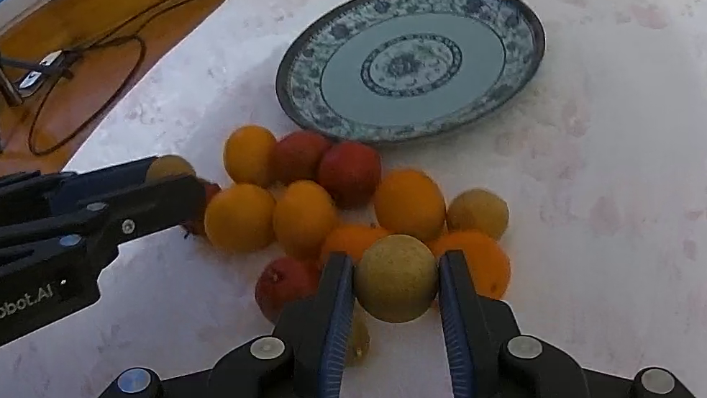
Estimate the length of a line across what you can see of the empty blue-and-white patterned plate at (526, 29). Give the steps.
True span ≈ 17.4 cm
Edge pixels: (275, 91), (543, 32)
Span in the image = √((543 - 275)² + (91 - 32)²) = 274 px
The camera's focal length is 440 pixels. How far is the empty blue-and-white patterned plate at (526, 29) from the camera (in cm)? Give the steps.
Distance from the camera = focal length · true span / span in the image = 440 · 17.4 / 274 = 27.9 cm
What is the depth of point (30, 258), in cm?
8.2
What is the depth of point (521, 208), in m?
0.201
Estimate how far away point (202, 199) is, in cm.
16.4
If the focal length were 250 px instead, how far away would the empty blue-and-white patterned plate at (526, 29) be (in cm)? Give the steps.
Distance from the camera = focal length · true span / span in the image = 250 · 17.4 / 274 = 15.9 cm
